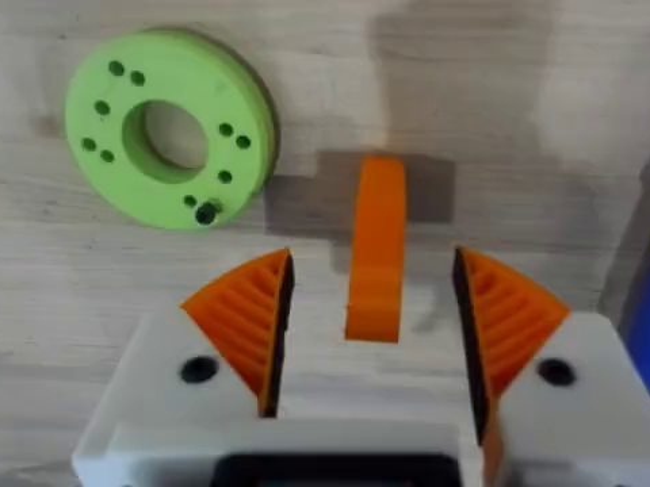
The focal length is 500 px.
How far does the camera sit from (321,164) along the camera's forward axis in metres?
0.24

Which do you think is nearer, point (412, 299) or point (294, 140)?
point (294, 140)

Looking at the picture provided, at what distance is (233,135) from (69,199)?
0.346 feet

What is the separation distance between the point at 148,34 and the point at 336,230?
4.75 inches

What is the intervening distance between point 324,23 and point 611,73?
125 mm

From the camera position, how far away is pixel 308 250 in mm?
263

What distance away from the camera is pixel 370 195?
0.19 metres

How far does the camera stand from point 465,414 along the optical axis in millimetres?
308

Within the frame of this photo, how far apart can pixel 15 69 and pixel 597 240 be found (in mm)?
288

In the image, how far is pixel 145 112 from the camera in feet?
0.78

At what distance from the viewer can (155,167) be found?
9.39 inches

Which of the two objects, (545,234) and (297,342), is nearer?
(545,234)

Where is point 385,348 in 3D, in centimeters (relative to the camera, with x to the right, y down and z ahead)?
(3.6, 6.2, 28.9)

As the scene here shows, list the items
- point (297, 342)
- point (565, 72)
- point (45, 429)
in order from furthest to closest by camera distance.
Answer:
point (45, 429), point (297, 342), point (565, 72)

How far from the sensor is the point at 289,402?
1.043 ft

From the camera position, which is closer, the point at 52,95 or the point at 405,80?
the point at 405,80

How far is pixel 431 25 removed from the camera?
20.3cm

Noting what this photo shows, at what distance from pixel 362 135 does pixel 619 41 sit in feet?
0.38

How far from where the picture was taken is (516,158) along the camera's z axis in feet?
0.74

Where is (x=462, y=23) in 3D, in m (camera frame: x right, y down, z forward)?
(0.057, -0.092, 0.202)

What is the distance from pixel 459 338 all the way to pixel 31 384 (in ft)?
0.89

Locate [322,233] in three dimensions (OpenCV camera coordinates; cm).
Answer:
(-0.1, -0.5, 25.7)

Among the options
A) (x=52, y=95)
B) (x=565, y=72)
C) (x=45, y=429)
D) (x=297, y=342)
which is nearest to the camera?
(x=565, y=72)
